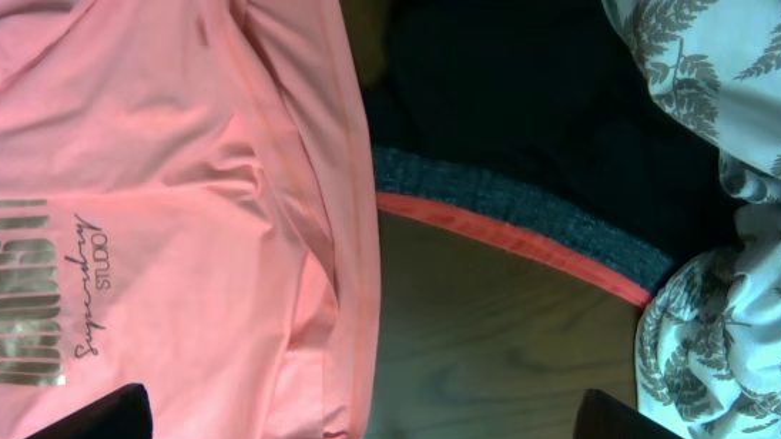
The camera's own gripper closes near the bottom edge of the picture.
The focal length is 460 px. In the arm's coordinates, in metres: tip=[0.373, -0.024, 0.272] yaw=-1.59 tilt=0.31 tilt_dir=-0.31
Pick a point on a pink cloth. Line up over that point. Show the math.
Pink cloth: at (168, 271)
Spot straight below the gripper: (331, 257)
Error right in the image ≈ -0.125 m
Error up in the image ≈ -0.012 m
Image right, in the arm's axes = (cos(yaw), sin(yaw)) = (cos(-1.59), sin(-1.59)) = (-0.019, -1.000)
Image up, in the arm's axes = (-sin(yaw), cos(yaw)) = (1.000, -0.019)
Move = error right * image right + error up * image up = -0.125 * (-0.019, -1.000) + (-0.012) * (1.000, -0.019) = (-0.010, 0.125) m
Goal = tip + move = (0.373, -0.024) + (-0.010, 0.125) = (0.363, 0.101) m
Distance to move = sqrt((-0.010)^2 + 0.125^2) = 0.125 m
Lined up to begin with (within 0.02 m)? 0.125 >= 0.02, so no
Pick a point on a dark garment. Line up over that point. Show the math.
Dark garment: at (510, 94)
Spot straight below the gripper: (331, 257)
Error right in the image ≈ 0.132 m
Error up in the image ≈ 0.121 m
Image right, in the arm's axes = (cos(yaw), sin(yaw)) = (cos(-1.59), sin(-1.59)) = (-0.019, -1.000)
Image up, in the arm's axes = (-sin(yaw), cos(yaw)) = (1.000, -0.019)
Move = error right * image right + error up * image up = 0.132 * (-0.019, -1.000) + 0.121 * (1.000, -0.019) = (0.118, -0.134) m
Goal = tip + move = (0.373, -0.024) + (0.118, -0.134) = (0.491, -0.158) m
Distance to move = sqrt(0.118^2 + (-0.134)^2) = 0.179 m
Lined up to begin with (within 0.02 m)? 0.179 >= 0.02, so no
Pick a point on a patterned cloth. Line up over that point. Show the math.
Patterned cloth: at (728, 52)
Spot straight below the gripper: (331, 257)
Error right in the image ≈ 0.229 m
Error up in the image ≈ 0.130 m
Image right, in the arm's axes = (cos(yaw), sin(yaw)) = (cos(-1.59), sin(-1.59)) = (-0.019, -1.000)
Image up, in the arm's axes = (-sin(yaw), cos(yaw)) = (1.000, -0.019)
Move = error right * image right + error up * image up = 0.229 * (-0.019, -1.000) + 0.130 * (1.000, -0.019) = (0.126, -0.231) m
Goal = tip + move = (0.373, -0.024) + (0.126, -0.231) = (0.499, -0.255) m
Distance to move = sqrt(0.126^2 + (-0.231)^2) = 0.263 m
Lined up to begin with (within 0.02 m)? 0.263 >= 0.02, so no
